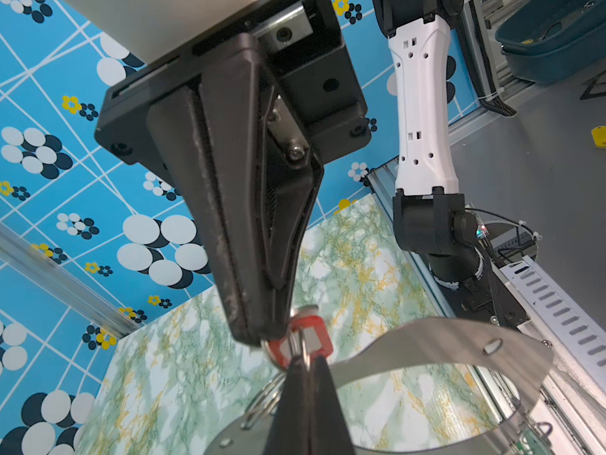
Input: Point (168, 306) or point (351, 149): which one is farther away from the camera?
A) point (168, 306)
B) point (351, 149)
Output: A)
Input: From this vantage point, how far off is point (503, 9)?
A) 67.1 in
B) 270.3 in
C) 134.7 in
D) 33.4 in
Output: D)
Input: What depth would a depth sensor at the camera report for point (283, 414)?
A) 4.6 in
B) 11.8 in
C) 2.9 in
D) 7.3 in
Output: C)
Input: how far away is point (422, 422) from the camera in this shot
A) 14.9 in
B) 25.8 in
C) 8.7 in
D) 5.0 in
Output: A)
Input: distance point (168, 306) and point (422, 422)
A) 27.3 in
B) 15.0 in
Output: A)
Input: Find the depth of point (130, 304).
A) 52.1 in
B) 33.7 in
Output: B)
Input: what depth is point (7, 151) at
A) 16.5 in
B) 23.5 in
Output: B)
